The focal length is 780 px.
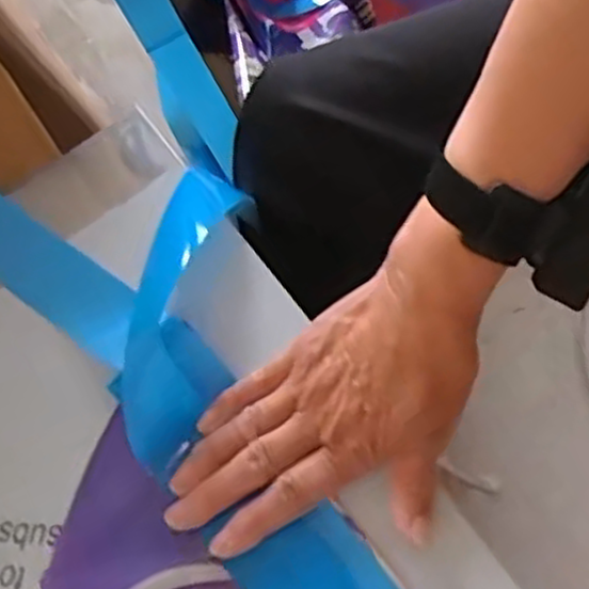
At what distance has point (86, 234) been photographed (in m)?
0.475

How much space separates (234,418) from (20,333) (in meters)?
0.130

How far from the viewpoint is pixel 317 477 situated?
397mm

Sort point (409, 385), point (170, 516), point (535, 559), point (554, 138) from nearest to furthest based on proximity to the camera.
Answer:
1. point (554, 138)
2. point (409, 385)
3. point (170, 516)
4. point (535, 559)

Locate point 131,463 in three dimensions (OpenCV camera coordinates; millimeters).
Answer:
(-77, 80, 432)

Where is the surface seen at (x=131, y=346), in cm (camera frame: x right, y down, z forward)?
(-8.1, 2.3, 43.7)

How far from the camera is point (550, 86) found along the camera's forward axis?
1.029ft

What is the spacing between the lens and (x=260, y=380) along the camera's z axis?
0.422 metres

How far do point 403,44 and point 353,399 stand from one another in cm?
20.0

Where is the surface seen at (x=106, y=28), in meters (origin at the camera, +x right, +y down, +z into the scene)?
(-0.250, -0.359, 1.055)

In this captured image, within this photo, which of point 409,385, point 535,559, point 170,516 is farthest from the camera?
point 535,559

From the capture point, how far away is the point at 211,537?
0.410 m

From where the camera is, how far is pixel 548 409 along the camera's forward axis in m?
0.795

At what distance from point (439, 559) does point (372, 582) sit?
0.033 m

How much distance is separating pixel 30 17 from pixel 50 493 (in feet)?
2.755

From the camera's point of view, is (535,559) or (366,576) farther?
(535,559)

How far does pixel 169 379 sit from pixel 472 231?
0.177 metres

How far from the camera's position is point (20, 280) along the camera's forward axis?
47.4 cm

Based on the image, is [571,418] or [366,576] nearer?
[366,576]

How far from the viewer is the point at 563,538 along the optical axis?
773 mm

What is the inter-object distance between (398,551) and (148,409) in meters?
0.143

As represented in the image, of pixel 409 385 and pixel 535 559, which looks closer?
pixel 409 385

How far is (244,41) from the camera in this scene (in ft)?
2.705
